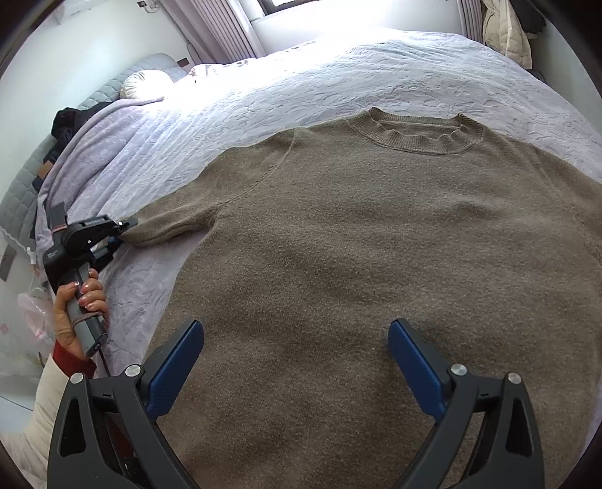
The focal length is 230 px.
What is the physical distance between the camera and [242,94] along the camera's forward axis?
565 mm

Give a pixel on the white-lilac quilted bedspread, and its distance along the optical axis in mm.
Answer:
(339, 64), 465 mm

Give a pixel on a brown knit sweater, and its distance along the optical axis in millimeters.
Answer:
(376,241), 157 millimeters

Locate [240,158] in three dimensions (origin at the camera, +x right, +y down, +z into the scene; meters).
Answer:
(-0.077, -0.137, 0.298)

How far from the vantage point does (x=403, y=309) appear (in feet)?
0.41

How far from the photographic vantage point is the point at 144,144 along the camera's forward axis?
0.69 metres

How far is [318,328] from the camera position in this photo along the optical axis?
0.456 ft

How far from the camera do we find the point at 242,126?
1.325 feet

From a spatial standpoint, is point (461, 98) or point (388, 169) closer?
point (388, 169)

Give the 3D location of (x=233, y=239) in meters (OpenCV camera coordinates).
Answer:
(-0.056, -0.016, 0.207)

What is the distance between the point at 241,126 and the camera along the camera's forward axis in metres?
0.41

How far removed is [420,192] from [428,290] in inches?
3.44

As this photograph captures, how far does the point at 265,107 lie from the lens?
0.42 m

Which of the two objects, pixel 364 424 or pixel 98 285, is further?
pixel 98 285

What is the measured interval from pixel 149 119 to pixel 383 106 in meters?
1.03

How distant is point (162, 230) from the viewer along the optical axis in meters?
0.28

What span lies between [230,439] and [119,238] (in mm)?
341

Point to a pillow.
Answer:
(147, 81)

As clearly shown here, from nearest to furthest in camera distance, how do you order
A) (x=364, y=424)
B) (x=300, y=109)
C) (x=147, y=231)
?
1. (x=364, y=424)
2. (x=147, y=231)
3. (x=300, y=109)

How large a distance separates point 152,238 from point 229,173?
14.3 cm
